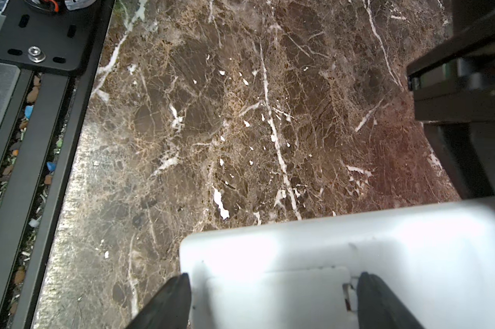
**Question:** To nudge the black rail at (40, 161) with the gripper, which way should the gripper head, left or right, from the camera's view?
**Answer:** left

**Question:** Suppose a camera move to centre the black rail at (40, 161) is too small. Which side of centre will the black rail at (40, 161) still be on, right or left?
**Answer:** left

